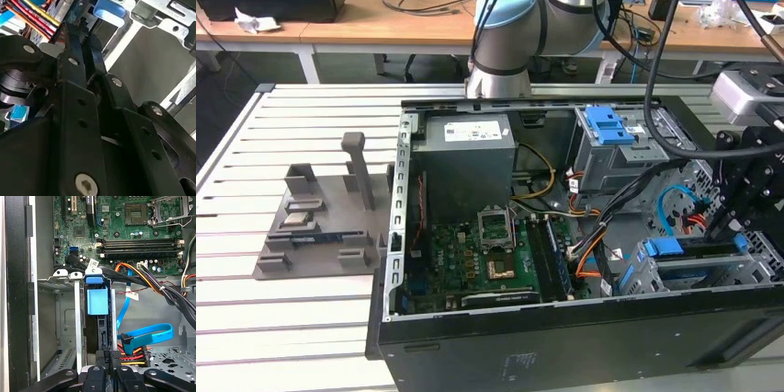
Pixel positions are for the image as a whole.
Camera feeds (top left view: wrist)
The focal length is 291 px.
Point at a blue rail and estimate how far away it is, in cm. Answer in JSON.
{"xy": [105, 9], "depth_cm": 14.7}
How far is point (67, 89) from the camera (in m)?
0.094
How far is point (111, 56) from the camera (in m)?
0.171
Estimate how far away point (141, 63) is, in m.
0.258
